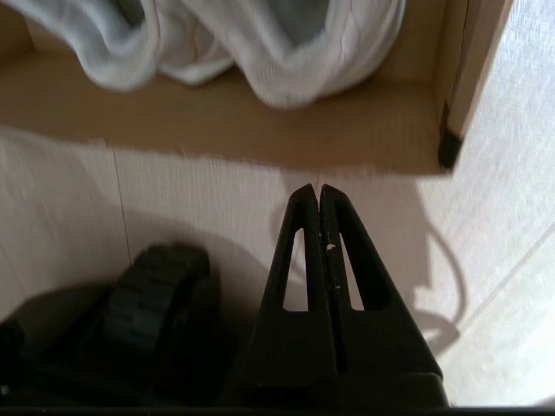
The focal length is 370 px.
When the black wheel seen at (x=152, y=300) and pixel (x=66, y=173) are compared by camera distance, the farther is pixel (x=66, y=173).
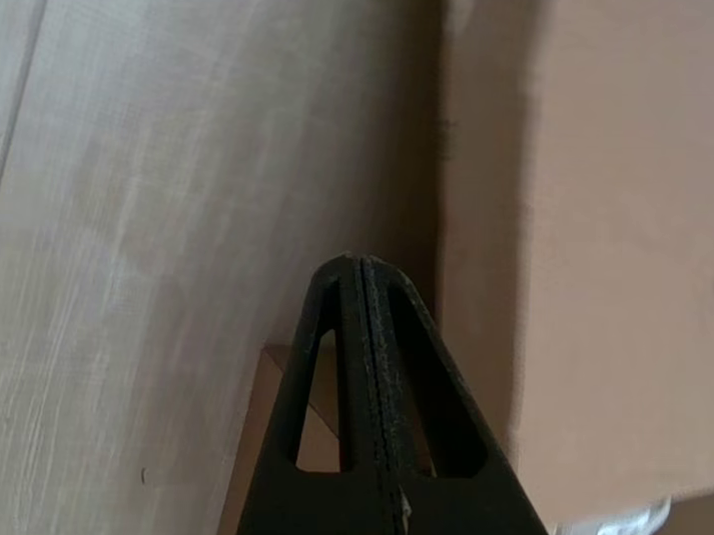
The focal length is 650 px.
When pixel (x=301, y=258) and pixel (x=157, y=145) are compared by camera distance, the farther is pixel (x=301, y=258).
